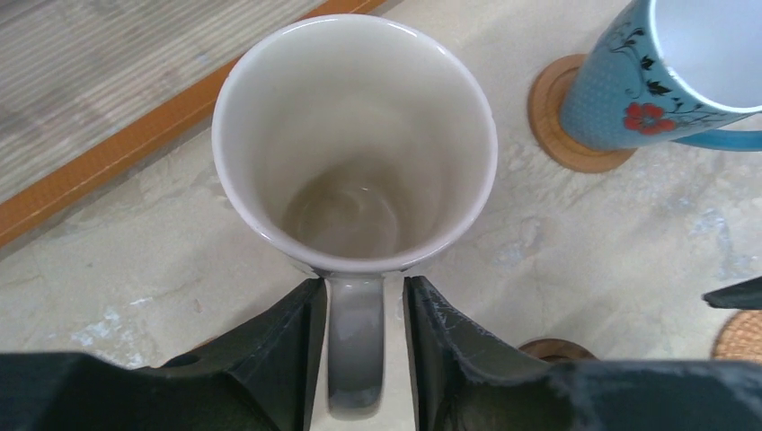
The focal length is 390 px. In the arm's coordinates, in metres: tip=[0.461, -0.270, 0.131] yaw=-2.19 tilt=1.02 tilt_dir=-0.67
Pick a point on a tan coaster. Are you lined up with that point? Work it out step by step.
Tan coaster: pixel (739, 338)
Spot straight below the gripper: (366, 284)
Gap right in the image ~ 0.268 m
Gap up in the image ~ -0.036 m
Image right, in the arm's axes = (cos(yaw), sin(yaw)) = (cos(-2.19), sin(-2.19)) = (-0.580, -0.814)
Image up, in the arm's axes = (-sin(yaw), cos(yaw)) = (0.814, -0.580)
Move = gap right * image right + gap up * image up = 0.268 * (-0.580, -0.814) + (-0.036) * (0.814, -0.580) = (-0.185, -0.197) m
New position = tip + move = (0.461, -0.270) + (-0.185, -0.197) = (0.276, -0.467) m
Length of the move = sqrt((-0.185)**2 + (-0.197)**2) = 0.270 m
Lined up (within 0.02 m)? 0.270 >= 0.02, so no
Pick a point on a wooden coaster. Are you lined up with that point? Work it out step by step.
Wooden coaster: pixel (586, 161)
Spot straight below the gripper: (366, 284)
Gap right in the image ~ 0.160 m
Gap up in the image ~ 0.089 m
Image right, in the arm's axes = (cos(yaw), sin(yaw)) = (cos(-2.19), sin(-2.19)) = (-0.580, -0.814)
Image up, in the arm's axes = (-sin(yaw), cos(yaw)) = (0.814, -0.580)
Move = gap right * image right + gap up * image up = 0.160 * (-0.580, -0.814) + 0.089 * (0.814, -0.580) = (-0.020, -0.182) m
New position = tip + move = (0.461, -0.270) + (-0.020, -0.182) = (0.441, -0.452) m
Length of the move = sqrt((-0.020)**2 + (-0.182)**2) = 0.183 m
Lined up (within 0.02 m)? 0.183 >= 0.02, so no
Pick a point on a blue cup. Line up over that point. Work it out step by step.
Blue cup: pixel (668, 84)
Spot straight below the gripper: (366, 284)
Gap right in the image ~ 0.138 m
Gap up in the image ~ 0.090 m
Image right, in the arm's axes = (cos(yaw), sin(yaw)) = (cos(-2.19), sin(-2.19)) = (-0.580, -0.814)
Image up, in the arm's axes = (-sin(yaw), cos(yaw)) = (0.814, -0.580)
Move = gap right * image right + gap up * image up = 0.138 * (-0.580, -0.814) + 0.090 * (0.814, -0.580) = (-0.007, -0.165) m
New position = tip + move = (0.461, -0.270) + (-0.007, -0.165) = (0.454, -0.435) m
Length of the move = sqrt((-0.007)**2 + (-0.165)**2) = 0.165 m
Lined up already (within 0.02 m)? 0.165 >= 0.02, so no
